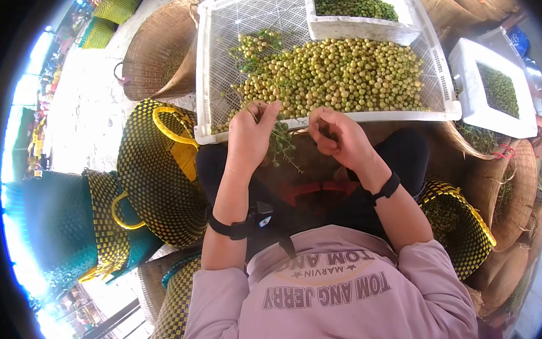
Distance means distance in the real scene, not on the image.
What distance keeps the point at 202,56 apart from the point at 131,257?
0.990 meters

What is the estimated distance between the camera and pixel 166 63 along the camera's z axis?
994 millimetres

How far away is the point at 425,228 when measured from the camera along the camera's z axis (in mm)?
249

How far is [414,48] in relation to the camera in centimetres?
38.6

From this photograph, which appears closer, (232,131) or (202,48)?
(232,131)

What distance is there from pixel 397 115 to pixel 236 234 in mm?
484

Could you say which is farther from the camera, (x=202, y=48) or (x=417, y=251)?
(x=202, y=48)

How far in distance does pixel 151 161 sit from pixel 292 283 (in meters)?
1.142

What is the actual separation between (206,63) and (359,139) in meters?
0.561

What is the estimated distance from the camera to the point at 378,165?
272 mm

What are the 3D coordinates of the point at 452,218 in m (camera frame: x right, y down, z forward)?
(1.037, 0.265, 0.680)

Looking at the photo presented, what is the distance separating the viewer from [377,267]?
0.644 ft

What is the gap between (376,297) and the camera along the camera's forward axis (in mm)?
160

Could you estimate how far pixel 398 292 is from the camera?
0.153 meters

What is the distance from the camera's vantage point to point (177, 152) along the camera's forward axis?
1149 millimetres

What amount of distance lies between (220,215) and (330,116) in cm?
23.1

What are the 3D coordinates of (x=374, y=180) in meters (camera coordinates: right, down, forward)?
(0.171, 0.017, 0.281)

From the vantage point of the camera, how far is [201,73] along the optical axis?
0.539m

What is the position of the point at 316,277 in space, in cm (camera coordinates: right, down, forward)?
(5.6, 13.9, 21.1)

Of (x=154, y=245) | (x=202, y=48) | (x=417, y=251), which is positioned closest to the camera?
(x=417, y=251)

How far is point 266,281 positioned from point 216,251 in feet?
0.364

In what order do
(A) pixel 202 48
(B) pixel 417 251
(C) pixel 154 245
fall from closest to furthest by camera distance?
(B) pixel 417 251 < (A) pixel 202 48 < (C) pixel 154 245
